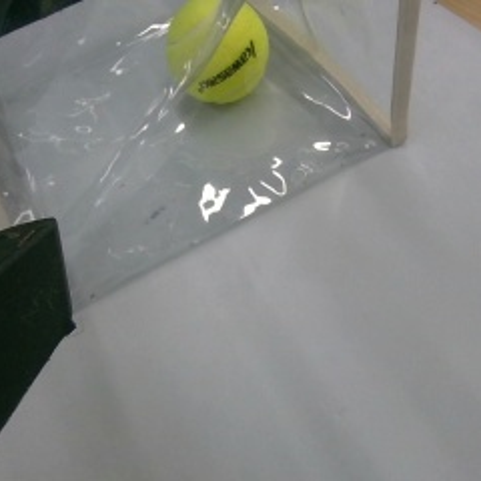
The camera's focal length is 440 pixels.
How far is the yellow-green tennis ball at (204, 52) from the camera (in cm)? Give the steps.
Real size ≈ 6.6 cm
Edges: (167, 52), (267, 52)
Size in the image = 267 - 167 = 100 px
Distance from the camera = focal length * real size / size in the image = 440 * 6.6 / 100 = 29.0 cm
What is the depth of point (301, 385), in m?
0.217
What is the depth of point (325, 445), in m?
0.203
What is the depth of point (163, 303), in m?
0.247
